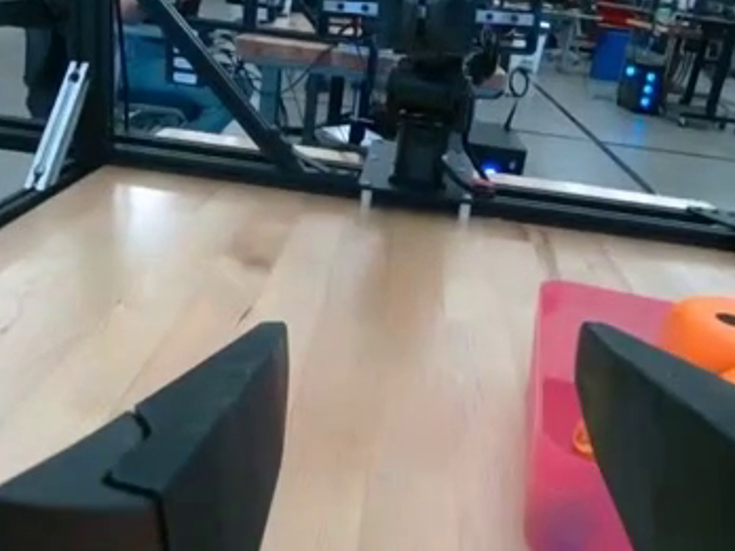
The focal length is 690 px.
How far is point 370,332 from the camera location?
48.3 centimetres

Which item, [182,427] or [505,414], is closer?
[182,427]

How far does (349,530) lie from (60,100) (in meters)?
0.578

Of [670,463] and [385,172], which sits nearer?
[670,463]

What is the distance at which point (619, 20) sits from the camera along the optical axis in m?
4.838

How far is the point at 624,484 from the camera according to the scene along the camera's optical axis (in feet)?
0.302

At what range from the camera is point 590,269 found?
0.642 metres

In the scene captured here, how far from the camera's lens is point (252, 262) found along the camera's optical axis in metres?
0.563

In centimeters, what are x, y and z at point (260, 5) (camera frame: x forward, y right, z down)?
(221.8, -35.0, -89.2)

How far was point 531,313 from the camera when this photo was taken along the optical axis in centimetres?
54.1

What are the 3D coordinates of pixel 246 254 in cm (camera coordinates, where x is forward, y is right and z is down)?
(58.0, -10.2, -1.9)

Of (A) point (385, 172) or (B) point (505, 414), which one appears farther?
(A) point (385, 172)

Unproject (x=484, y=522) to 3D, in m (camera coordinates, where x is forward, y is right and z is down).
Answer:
(0.328, 0.056, 0.116)

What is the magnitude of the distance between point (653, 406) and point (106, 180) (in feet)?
2.306

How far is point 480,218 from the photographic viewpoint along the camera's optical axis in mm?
732

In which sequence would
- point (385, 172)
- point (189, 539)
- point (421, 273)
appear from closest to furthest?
1. point (189, 539)
2. point (421, 273)
3. point (385, 172)

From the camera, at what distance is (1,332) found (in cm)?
43.0

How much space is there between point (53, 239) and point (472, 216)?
0.410 metres

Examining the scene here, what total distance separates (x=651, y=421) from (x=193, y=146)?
29.95 inches

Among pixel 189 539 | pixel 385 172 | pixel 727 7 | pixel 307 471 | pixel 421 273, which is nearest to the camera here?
pixel 189 539

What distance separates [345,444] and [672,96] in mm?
5337

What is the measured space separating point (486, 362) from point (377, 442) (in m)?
0.122

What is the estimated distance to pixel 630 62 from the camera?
15.847 ft
